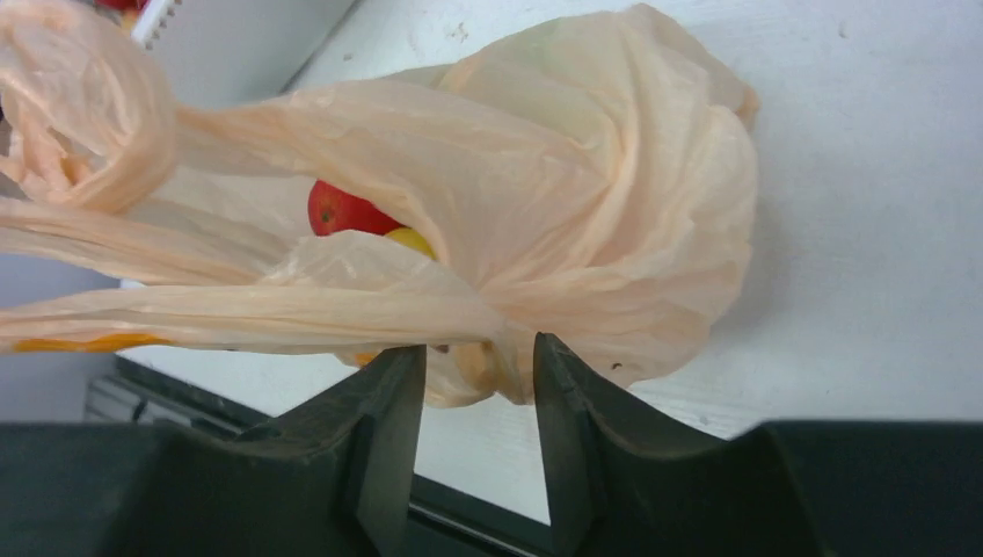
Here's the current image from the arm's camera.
### Check: the bag near (580,174) lies to the left of the end effector? True or false?
false

### In the approach direction, what's the distance between the fingertips and the bag near (580,174)?
88mm

